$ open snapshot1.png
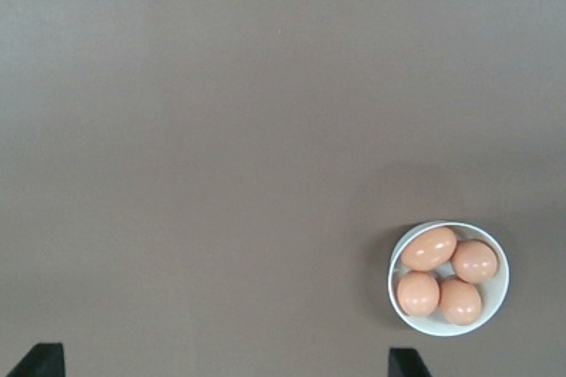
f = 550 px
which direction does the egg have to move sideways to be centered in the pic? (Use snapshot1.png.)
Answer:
left
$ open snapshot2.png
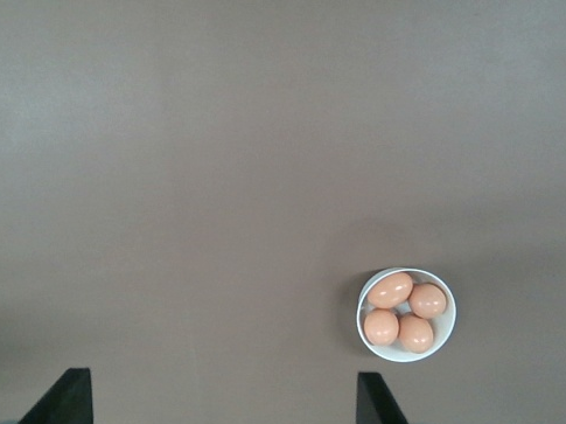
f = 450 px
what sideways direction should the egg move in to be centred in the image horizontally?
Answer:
left
